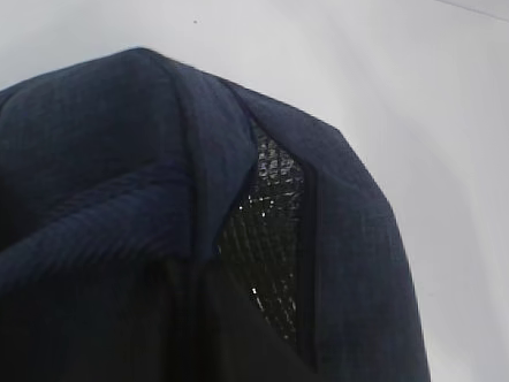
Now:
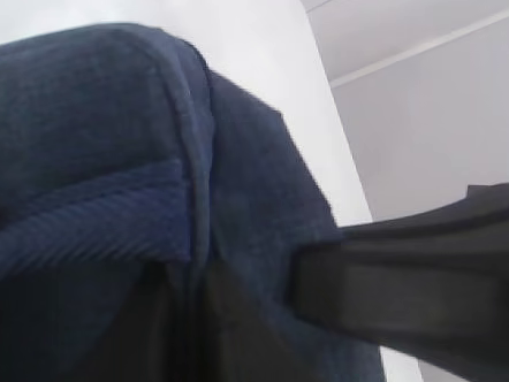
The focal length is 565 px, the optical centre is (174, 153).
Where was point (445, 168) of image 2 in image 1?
out of view
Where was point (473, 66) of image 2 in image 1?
out of view
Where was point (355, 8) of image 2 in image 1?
out of view
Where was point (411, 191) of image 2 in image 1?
out of view
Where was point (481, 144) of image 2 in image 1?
out of view
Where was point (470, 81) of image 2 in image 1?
out of view
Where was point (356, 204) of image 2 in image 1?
out of view
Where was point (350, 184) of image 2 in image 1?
out of view
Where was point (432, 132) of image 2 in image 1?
out of view
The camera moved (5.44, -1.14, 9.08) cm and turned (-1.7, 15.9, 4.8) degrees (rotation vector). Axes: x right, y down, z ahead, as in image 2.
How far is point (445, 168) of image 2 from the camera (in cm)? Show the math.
In image 1: out of view, so can't triangulate
Depth by eye ≈ 77.5 cm
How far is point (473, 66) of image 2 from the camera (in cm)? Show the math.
In image 1: out of view, so can't triangulate
Depth by eye ≈ 77.8 cm
